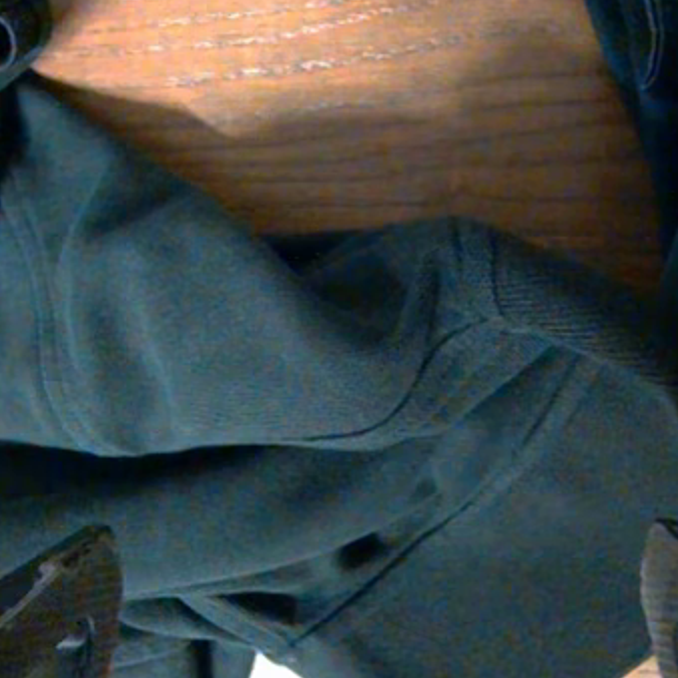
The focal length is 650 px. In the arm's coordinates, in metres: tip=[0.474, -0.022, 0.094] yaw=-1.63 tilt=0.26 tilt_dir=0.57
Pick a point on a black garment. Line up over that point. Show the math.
Black garment: pixel (380, 432)
Spot straight below the gripper: (425, 403)
Error right in the picture ≈ -0.013 m
Error up in the picture ≈ -0.008 m
Picture right, in the arm's axes = (cos(yaw), sin(yaw)) = (cos(-1.63), sin(-1.63)) = (-0.059, -0.998)
Picture up, in the arm's axes = (-sin(yaw), cos(yaw)) = (0.998, -0.059)
Move = error right × picture right + error up × picture up = -0.013 × (-0.059, -0.998) + (-0.008) × (0.998, -0.059) = (-0.007, 0.013) m
New position = tip + move = (0.474, -0.022) + (-0.007, 0.013) = (0.467, -0.009) m
Distance to move = √((-0.007)² + 0.013²) = 0.015 m
Lined up to begin with (within 0.02 m)? 0.015 < 0.02, so yes
